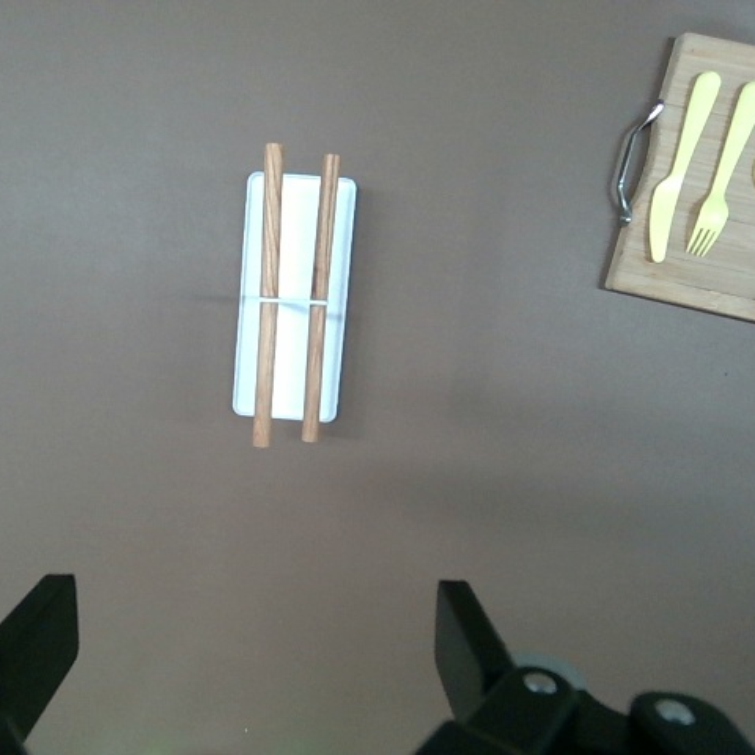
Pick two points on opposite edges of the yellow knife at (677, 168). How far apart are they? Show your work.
Physical size ≈ 16.9 cm
Endpoints: (650, 252), (709, 71)
Apparent size = √((709 − 650)² + (252 − 71)²) = 190 px
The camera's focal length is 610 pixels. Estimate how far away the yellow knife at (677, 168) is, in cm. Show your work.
Depth = focal length × physical size / apparent size = 610 × 16.9 / 190 = 54.3 cm
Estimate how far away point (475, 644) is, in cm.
11.9
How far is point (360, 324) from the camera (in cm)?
61.6
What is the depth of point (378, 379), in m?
0.624
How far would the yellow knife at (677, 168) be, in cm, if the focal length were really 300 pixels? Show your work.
Depth = focal length × physical size / apparent size = 300 × 16.9 / 190 = 26.7 cm
